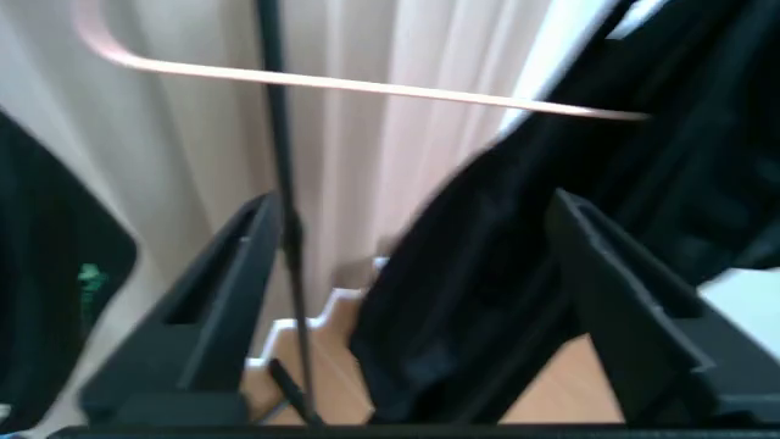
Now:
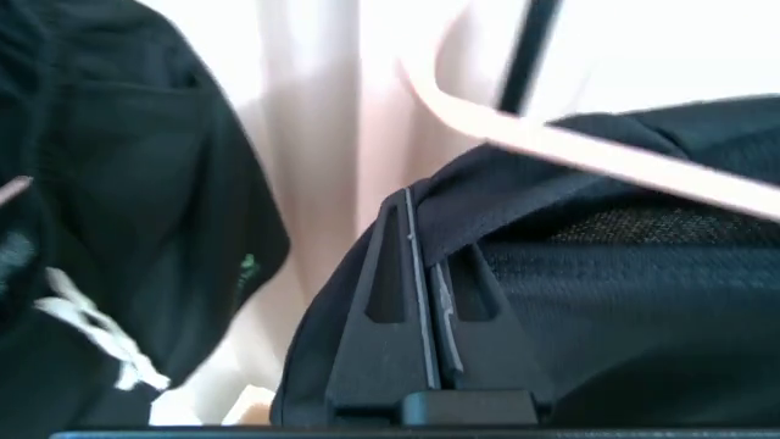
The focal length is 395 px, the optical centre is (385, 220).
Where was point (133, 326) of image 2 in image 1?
out of view
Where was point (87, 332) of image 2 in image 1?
out of view
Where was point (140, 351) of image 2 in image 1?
out of view
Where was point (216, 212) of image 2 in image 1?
[18, 224]
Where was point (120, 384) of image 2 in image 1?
out of view
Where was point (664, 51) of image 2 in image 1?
out of view
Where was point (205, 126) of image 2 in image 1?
out of view
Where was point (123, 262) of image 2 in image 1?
out of view
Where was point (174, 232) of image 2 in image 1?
out of view
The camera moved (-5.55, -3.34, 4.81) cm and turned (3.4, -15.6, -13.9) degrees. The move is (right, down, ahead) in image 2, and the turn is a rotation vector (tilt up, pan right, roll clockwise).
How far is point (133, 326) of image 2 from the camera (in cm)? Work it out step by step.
Match in image 1: out of view, so can't triangulate
Estimated depth ≈ 32.1 cm
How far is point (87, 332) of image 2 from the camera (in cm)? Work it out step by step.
Match in image 1: out of view, so can't triangulate
Estimated depth ≈ 26.5 cm
